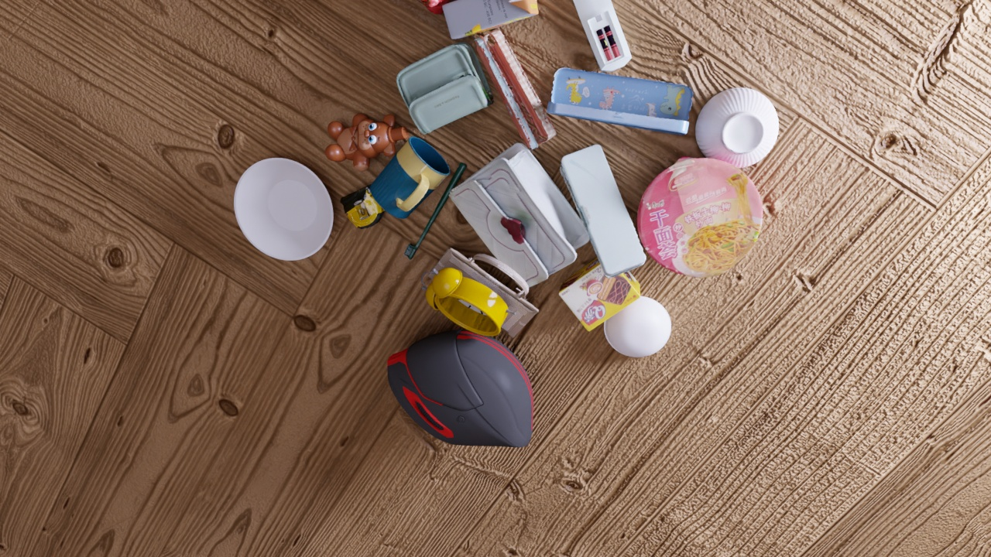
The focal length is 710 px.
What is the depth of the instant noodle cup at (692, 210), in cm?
107.3
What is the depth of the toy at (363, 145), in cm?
111.5
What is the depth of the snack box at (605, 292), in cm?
114.4
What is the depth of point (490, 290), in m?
1.071
